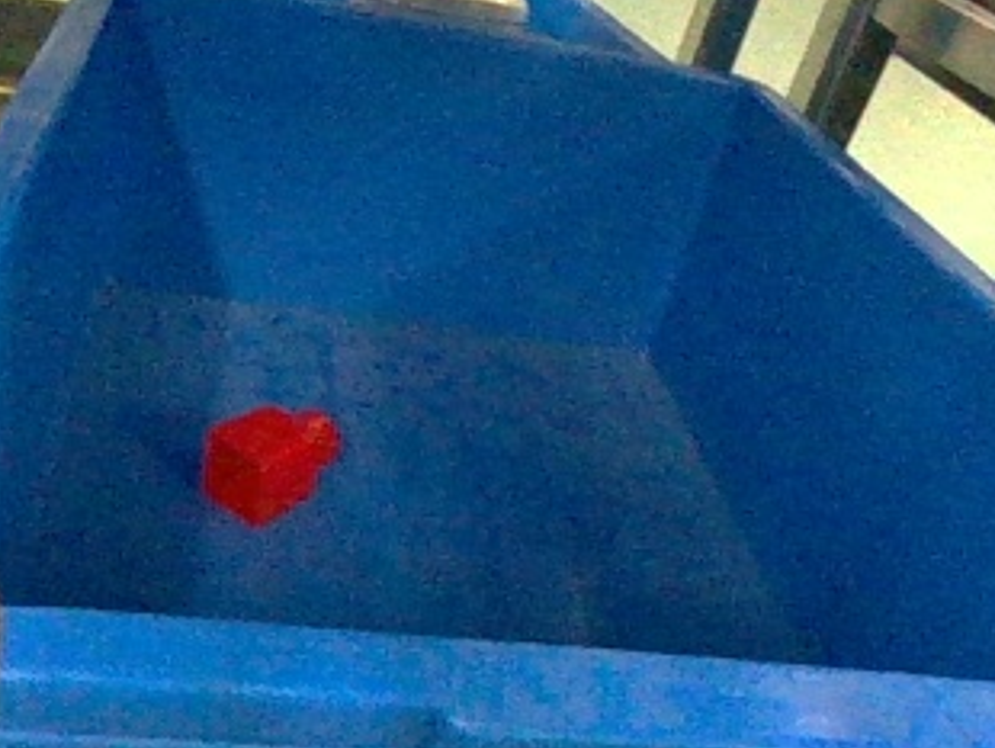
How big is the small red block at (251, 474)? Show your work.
Physical size ≈ 5.1 cm
Edges: (226, 513), (294, 411)
Size in the image = √((294 - 226)² + (513 - 411)²) = 123 px
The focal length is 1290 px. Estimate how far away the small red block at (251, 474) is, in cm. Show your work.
Distance = focal length · physical size / size in the image = 1290 · 5.1 / 123 = 53.5 cm
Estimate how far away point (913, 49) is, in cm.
100.3
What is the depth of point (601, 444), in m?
0.650
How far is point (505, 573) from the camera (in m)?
0.550
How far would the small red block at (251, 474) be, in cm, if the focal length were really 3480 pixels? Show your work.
Distance = focal length · physical size / size in the image = 3480 · 5.1 / 123 = 144.3 cm
